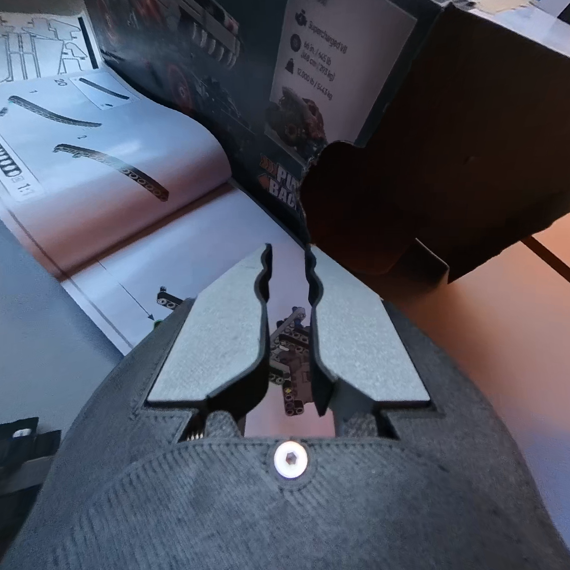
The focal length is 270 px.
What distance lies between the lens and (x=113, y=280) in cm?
16.0

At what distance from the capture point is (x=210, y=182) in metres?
0.193

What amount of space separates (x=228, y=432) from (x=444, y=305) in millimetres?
204

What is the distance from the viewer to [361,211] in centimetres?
21.9

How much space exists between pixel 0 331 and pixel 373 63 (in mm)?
212

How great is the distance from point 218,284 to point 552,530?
0.323 ft

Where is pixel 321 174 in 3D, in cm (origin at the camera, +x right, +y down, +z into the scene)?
(2.8, -8.3, 19.8)

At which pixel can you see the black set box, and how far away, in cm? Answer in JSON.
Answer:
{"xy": [211, 53], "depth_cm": 15.1}

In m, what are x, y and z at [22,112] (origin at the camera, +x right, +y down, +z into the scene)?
(-0.187, -0.124, 0.192)

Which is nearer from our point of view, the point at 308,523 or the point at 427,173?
the point at 308,523

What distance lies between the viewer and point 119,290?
15.8 cm

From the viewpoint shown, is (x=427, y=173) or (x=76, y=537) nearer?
(x=76, y=537)

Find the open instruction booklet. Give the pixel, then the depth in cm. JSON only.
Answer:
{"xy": [123, 158], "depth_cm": 16.5}

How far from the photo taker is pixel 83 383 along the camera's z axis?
14.0cm

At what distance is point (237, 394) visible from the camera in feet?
0.228

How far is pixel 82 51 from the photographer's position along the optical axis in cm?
24.1

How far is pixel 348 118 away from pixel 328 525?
5.44 inches

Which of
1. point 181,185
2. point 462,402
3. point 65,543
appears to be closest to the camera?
point 65,543

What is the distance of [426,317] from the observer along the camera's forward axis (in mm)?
202
